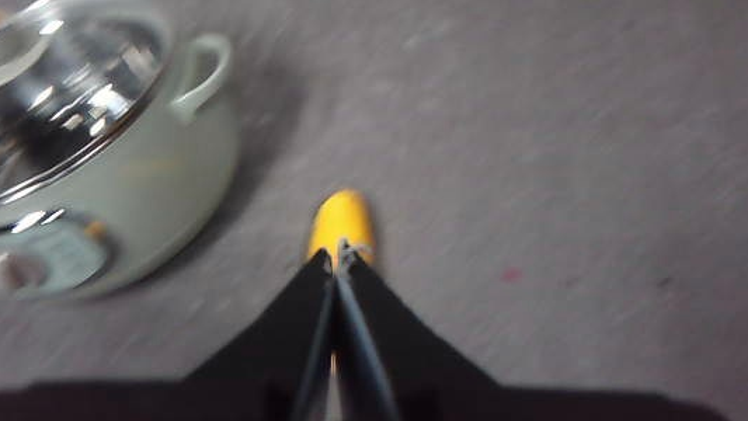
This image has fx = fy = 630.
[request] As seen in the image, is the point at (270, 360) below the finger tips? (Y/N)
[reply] Y
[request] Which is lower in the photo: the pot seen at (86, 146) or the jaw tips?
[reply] the jaw tips
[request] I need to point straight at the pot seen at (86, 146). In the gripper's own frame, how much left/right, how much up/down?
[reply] left by 15.9 centimeters / down by 7.4 centimeters
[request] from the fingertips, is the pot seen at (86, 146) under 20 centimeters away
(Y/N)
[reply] N
